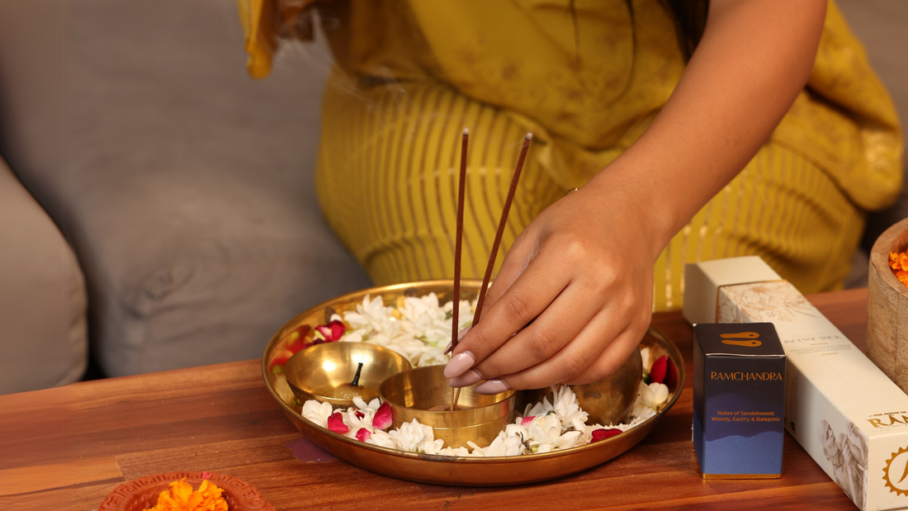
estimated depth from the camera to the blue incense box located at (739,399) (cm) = 61.8
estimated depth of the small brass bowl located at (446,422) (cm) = 61.8
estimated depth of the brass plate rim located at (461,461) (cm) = 59.8
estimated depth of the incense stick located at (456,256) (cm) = 62.7
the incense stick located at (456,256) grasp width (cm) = 0.3
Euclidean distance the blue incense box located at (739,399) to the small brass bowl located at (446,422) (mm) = 168
